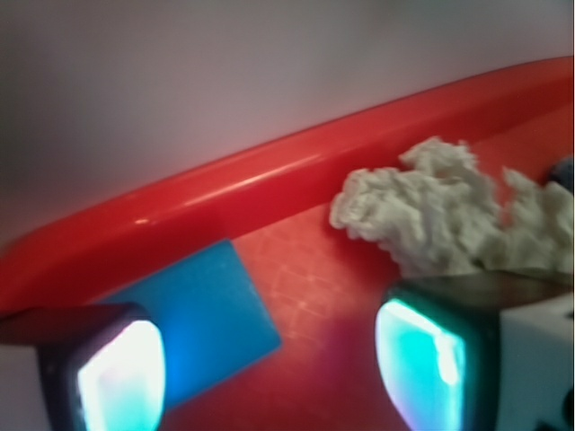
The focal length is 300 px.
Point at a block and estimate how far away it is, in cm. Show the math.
Position in the image: (206, 315)
Edges: (166, 268), (224, 380)
Span in the image = √((224 - 166)² + (380 - 268)²) = 126 px
Physical span ≈ 3.2 cm
Depth = focal length × physical span / span in the image = 300 × 3.2 / 126 = 7.6 cm
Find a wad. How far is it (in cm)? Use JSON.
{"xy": [440, 211], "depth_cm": 6.8}
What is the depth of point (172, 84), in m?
0.059
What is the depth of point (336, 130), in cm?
8.5
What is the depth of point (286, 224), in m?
0.089
